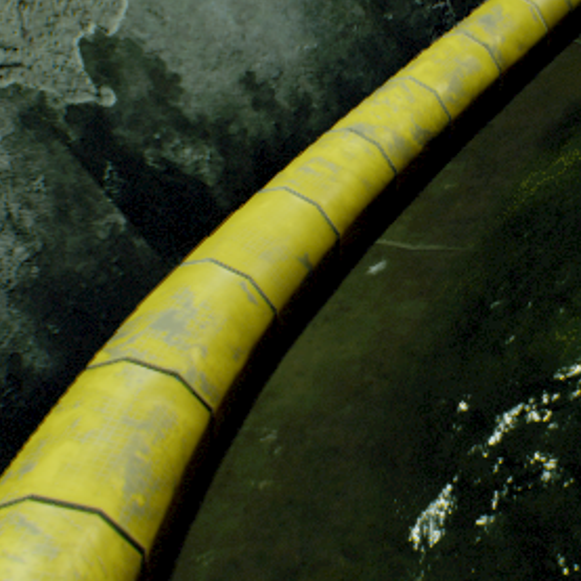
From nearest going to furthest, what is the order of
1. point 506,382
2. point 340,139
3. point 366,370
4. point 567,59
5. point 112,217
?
1. point 506,382
2. point 366,370
3. point 112,217
4. point 340,139
5. point 567,59

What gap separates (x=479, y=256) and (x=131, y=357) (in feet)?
4.41

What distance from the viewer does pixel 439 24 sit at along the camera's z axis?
12.0ft

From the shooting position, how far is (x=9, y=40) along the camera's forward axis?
2.43m

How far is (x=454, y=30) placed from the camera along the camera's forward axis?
3353 millimetres

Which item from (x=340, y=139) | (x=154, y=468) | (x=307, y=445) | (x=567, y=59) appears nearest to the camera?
(x=154, y=468)

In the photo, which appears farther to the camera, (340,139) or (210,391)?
(340,139)

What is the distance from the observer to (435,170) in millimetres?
3171

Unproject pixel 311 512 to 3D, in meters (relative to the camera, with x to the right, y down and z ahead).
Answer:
(0.08, 0.59, 1.93)

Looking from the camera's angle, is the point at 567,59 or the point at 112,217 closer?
the point at 112,217

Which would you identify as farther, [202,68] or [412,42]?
[412,42]

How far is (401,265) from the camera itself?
2749 mm

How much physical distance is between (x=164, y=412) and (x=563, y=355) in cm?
113

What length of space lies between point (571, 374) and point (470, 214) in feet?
3.85

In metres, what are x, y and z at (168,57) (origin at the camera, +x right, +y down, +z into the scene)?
(-0.48, -0.97, 2.81)

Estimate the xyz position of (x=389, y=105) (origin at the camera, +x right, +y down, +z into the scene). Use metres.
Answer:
(0.45, -0.85, 2.96)

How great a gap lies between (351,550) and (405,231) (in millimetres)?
1482

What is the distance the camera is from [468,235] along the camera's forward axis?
275cm

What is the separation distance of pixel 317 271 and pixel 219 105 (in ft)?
2.91

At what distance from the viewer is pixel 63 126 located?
2.50 metres

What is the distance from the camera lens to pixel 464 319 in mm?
2343

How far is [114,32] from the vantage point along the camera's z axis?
269 centimetres

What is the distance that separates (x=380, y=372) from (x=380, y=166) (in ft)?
3.15
